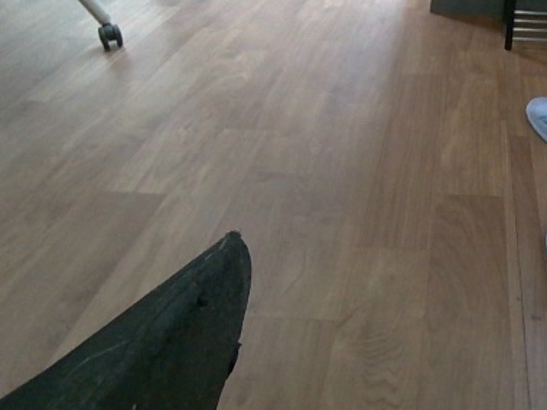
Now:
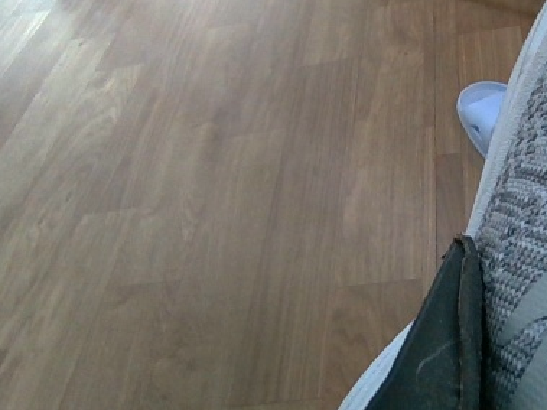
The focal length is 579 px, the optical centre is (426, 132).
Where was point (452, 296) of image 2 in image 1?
on the gripper
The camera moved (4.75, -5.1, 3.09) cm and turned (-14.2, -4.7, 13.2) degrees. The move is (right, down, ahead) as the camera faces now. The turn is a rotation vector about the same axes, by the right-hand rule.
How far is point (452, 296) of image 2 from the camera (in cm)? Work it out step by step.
In image 1: it moves with the camera, so can't triangulate
Estimated depth: about 8.0 cm
